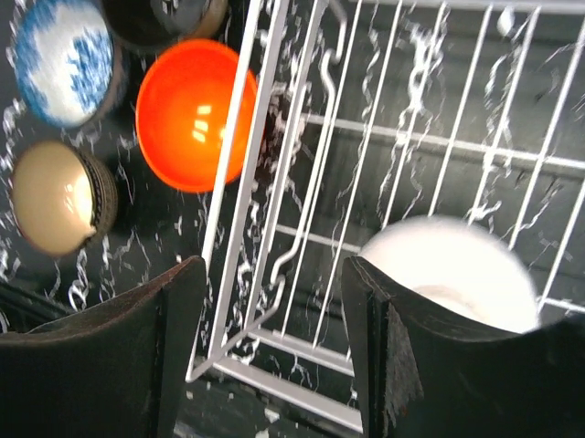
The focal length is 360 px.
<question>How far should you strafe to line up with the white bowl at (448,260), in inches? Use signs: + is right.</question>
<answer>+3.7</answer>
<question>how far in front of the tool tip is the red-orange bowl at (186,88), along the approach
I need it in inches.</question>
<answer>7.6</answer>
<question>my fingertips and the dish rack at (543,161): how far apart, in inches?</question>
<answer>8.6</answer>
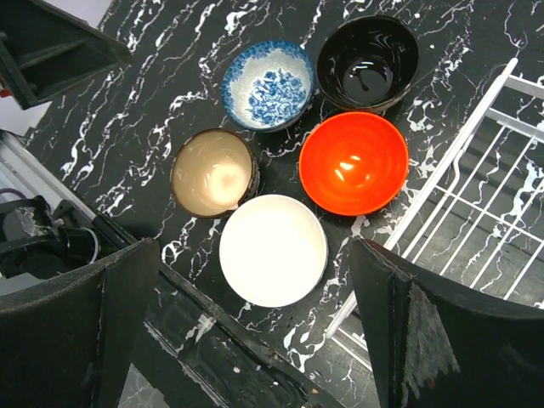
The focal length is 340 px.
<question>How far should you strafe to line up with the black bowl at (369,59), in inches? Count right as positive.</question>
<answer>+5.2</answer>
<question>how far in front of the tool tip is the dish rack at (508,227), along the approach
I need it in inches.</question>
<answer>4.5</answer>
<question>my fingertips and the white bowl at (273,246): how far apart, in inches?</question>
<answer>10.1</answer>
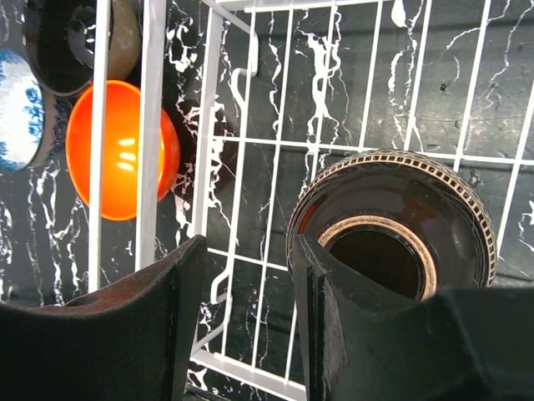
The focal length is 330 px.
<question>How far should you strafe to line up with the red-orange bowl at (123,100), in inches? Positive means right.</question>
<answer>-4.3</answer>
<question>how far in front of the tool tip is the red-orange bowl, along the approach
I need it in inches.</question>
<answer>6.2</answer>
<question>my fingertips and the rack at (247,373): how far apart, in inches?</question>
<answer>5.6</answer>
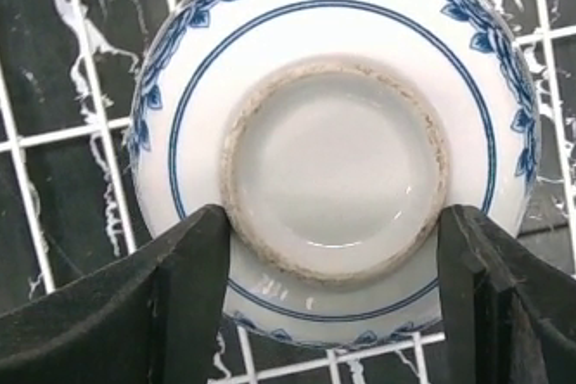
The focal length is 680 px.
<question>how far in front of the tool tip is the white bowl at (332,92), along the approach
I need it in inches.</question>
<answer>0.6</answer>
